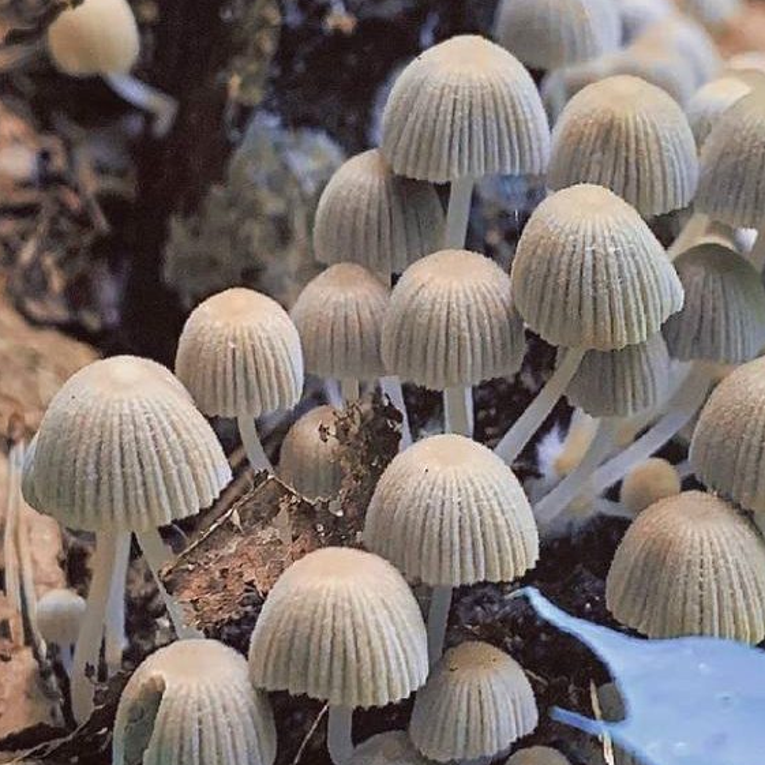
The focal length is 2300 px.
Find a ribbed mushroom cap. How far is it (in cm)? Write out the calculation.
Position in the image: (123, 450)
Opposite edges: (26, 460), (218, 442)
Apparent size = √((218 − 26)² + (460 − 442)²) = 193 px
Real size ≈ 1.1 cm
Distance = focal length × real size / apparent size = 2300 × 1.1 / 193 = 13.1 cm
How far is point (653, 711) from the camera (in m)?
0.110
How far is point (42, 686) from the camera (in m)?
0.156
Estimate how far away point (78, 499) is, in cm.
13.0
